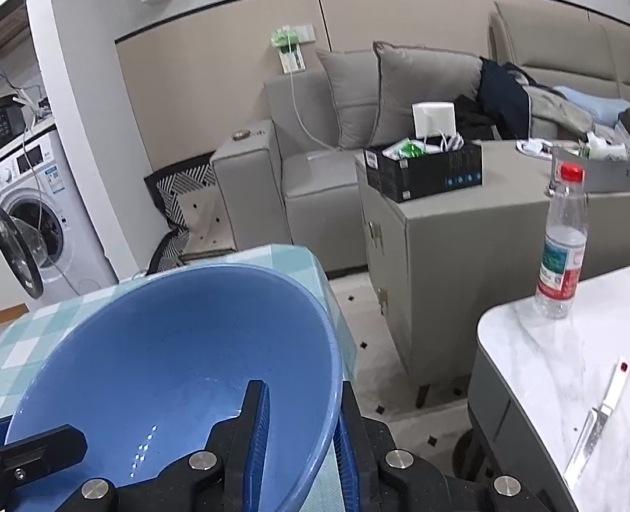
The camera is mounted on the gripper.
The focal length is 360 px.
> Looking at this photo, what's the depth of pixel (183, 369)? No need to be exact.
Depth: 19 centimeters.
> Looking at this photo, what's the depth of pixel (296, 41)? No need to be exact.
Depth: 147 centimeters.
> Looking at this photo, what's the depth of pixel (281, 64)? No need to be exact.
Depth: 157 centimeters.
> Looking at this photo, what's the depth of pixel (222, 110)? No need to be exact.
Depth: 166 centimeters.
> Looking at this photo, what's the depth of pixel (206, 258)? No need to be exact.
Depth: 163 centimeters.
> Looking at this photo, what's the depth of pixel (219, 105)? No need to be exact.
Depth: 165 centimeters.
